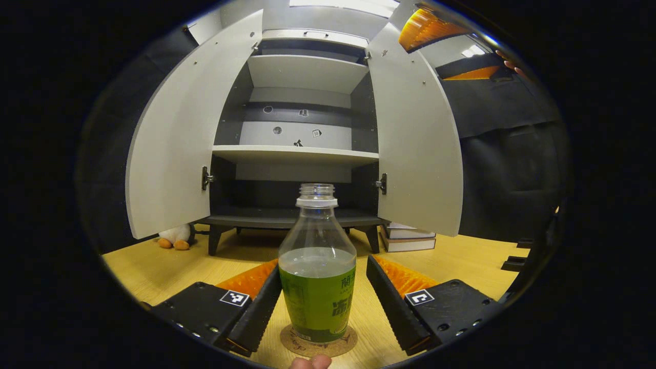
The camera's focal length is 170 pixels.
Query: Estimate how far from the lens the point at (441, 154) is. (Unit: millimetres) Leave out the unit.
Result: 231
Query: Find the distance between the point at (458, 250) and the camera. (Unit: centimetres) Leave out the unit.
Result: 36.5
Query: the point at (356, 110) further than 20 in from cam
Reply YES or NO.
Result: YES
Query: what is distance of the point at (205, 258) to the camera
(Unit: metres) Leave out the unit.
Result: 0.306
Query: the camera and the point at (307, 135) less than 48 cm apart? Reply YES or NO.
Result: NO
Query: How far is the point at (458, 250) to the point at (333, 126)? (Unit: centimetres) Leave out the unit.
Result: 73.3
